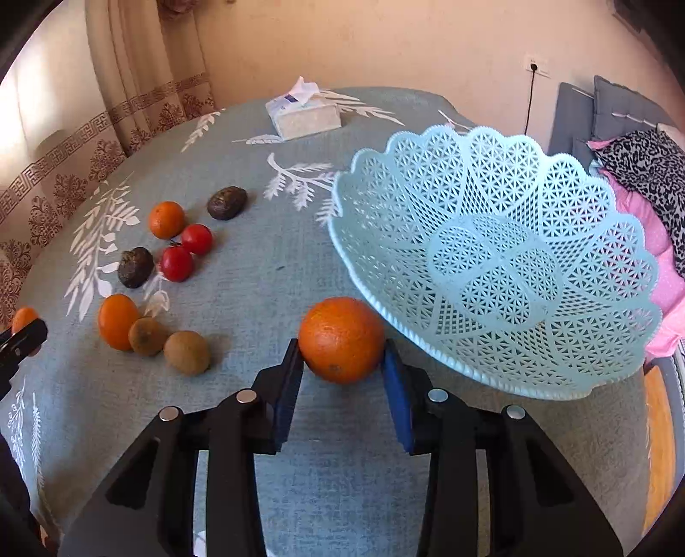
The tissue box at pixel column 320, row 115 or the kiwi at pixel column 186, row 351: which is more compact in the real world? kiwi
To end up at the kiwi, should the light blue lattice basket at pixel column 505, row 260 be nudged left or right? left
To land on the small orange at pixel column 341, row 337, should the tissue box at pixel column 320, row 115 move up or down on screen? down
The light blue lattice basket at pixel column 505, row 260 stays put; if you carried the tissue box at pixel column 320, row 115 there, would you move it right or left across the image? right
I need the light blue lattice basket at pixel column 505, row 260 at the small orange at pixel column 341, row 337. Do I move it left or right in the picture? left
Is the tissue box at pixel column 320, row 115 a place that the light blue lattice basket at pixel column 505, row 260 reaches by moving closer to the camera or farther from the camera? farther
